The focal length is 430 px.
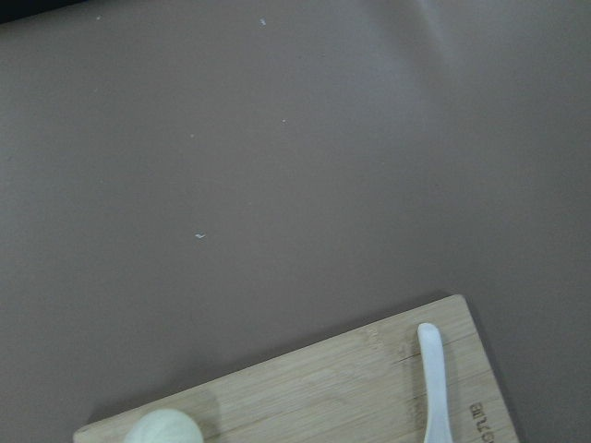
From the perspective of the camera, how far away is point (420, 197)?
39.7 cm

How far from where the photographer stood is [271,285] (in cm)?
37.6

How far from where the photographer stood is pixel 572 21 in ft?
1.448

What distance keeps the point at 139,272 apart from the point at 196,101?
16.7cm

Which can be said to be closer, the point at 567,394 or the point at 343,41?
the point at 567,394

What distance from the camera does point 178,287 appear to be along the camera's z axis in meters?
0.372

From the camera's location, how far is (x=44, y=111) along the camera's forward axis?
1.310 ft

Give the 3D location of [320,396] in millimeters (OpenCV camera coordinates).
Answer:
(20, 138, 343)

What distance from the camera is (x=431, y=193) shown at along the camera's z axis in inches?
15.71

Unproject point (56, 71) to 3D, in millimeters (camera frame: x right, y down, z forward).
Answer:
(-228, -145, 408)

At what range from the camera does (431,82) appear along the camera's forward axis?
421 millimetres

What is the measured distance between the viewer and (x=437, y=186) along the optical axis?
40.0 centimetres

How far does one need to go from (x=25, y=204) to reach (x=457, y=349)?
394 millimetres

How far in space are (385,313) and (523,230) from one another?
0.496ft

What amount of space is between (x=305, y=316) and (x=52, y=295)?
217 millimetres

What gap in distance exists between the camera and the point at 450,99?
0.418 meters

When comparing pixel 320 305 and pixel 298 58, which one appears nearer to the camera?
pixel 320 305

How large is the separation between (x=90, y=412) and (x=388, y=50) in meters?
0.423

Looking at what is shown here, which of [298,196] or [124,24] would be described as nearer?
[298,196]

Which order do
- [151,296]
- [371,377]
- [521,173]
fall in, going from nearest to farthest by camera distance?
[371,377], [151,296], [521,173]

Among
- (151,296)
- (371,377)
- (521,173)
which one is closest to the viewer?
(371,377)

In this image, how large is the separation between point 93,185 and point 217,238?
0.122m

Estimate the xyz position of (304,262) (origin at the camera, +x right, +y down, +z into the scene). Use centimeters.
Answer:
(0.7, 3.4, 38.1)
